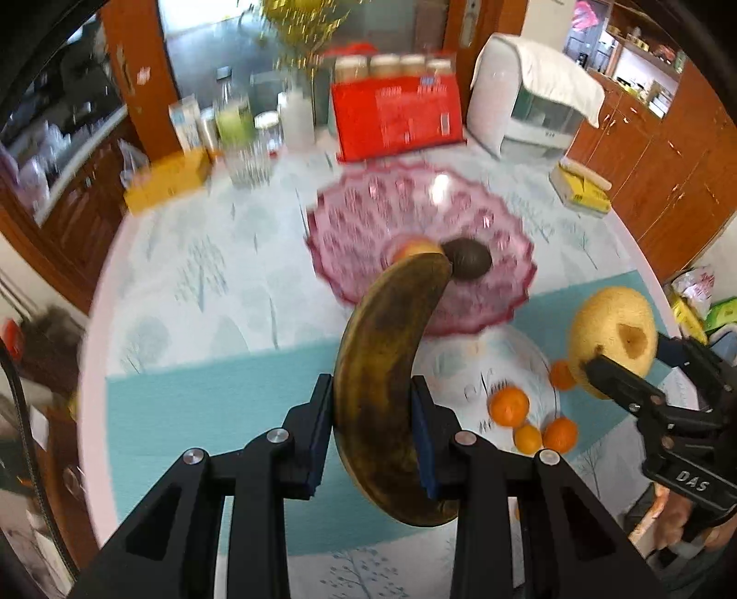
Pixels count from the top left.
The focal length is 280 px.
(1) Estimate depth: the browned banana located at (x=383, y=381). (Unit: centimeters)
Solution: 10.2 centimetres
(2) Looking at this photo, would you say the spot at (x=200, y=369) is nearer to the camera than the spot at (x=302, y=209)?
Solution: Yes
(3) how much behind the spot at (x=519, y=272) is the spot at (x=543, y=119)
(Unit: centimeters)
Solution: 11.2 centimetres
